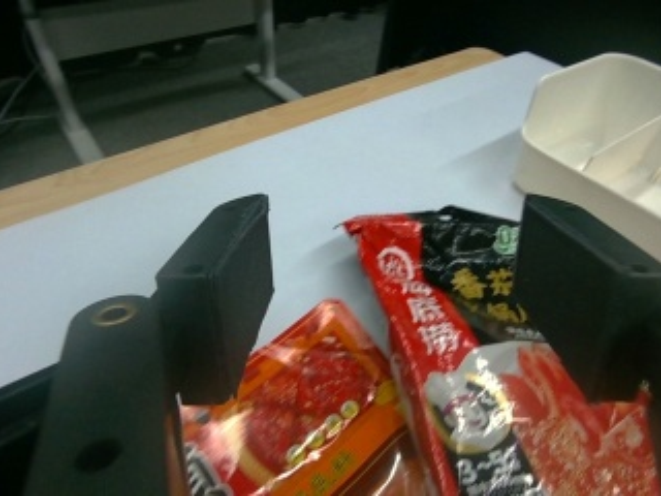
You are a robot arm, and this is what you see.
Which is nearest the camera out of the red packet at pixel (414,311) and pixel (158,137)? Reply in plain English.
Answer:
Of the red packet at pixel (414,311) and pixel (158,137), the camera is closer to the red packet at pixel (414,311).
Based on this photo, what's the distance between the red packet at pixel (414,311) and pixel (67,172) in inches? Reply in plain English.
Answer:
The distance of the red packet at pixel (414,311) from pixel (67,172) is about 13.2 inches.
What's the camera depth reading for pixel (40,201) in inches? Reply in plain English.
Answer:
The camera is separated from pixel (40,201) by 14.7 inches.
